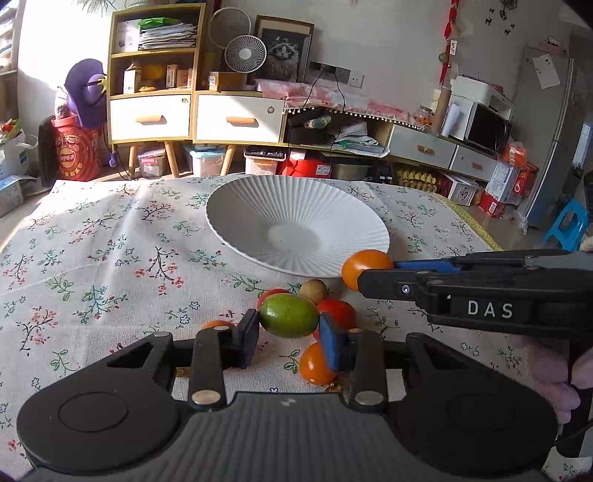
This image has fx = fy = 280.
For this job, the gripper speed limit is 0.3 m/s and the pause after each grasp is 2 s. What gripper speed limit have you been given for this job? My gripper speed limit is 0.3 m/s.
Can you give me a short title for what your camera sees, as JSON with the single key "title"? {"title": "Two grippers handling small fruits on a floral tablecloth"}
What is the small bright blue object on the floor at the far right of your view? A plastic stool
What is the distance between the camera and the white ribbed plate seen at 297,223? Around 35.0 centimetres.
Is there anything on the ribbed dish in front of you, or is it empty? The ribbed dish is empty.
